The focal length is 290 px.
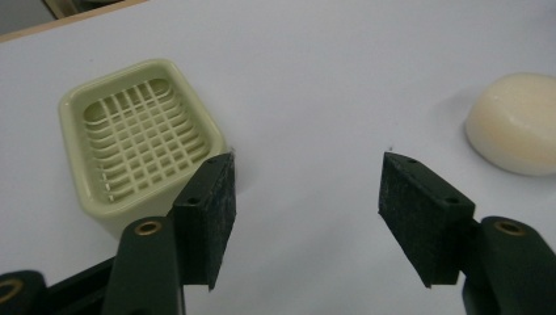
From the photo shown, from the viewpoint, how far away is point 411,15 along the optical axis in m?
0.295

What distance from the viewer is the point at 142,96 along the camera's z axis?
0.218 meters

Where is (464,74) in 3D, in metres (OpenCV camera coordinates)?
(0.157, -0.070, 0.238)

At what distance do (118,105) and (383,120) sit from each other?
198 millimetres

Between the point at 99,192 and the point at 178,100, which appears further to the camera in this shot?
the point at 178,100

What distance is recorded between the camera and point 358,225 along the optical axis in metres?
0.165

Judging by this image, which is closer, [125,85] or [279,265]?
[279,265]

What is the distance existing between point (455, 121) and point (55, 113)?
0.318m

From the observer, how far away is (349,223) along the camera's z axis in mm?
166

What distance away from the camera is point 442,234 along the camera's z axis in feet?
0.232

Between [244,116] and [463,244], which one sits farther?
[244,116]

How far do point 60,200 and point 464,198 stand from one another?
0.732 ft

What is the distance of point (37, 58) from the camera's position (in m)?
0.285

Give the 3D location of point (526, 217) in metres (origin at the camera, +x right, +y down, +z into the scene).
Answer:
(0.144, 0.034, 0.164)

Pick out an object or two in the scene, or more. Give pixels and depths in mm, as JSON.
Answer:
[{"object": "dish", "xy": [140, 138], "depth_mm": 195}, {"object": "soap", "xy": [518, 124], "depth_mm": 170}]

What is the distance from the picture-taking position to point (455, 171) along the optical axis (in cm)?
18.4

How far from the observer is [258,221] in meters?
0.170

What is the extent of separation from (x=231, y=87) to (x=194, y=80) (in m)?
0.036
